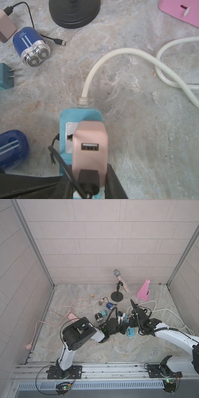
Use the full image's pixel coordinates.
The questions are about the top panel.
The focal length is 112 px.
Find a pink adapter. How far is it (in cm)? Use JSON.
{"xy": [88, 146], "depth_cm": 8.2}
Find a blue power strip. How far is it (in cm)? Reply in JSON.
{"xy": [80, 114], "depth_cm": 12.7}
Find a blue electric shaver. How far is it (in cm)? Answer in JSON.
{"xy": [6, 151], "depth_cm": 17.0}
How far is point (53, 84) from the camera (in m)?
0.220
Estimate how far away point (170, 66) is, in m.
0.204
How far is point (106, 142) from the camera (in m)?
0.083
